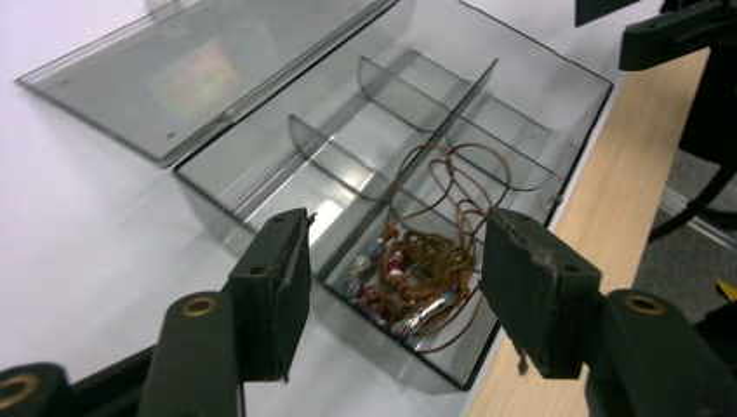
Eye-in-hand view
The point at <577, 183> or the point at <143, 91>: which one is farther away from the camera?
point at <577, 183>
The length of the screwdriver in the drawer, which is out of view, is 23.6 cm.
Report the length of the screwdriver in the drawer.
The screwdriver in the drawer is 23.6 cm long.
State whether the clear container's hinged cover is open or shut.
The cover is open.
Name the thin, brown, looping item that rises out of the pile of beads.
It is a brown cord, apparently part of some jewelry.
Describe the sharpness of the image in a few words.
Slightly blurry and grainy.
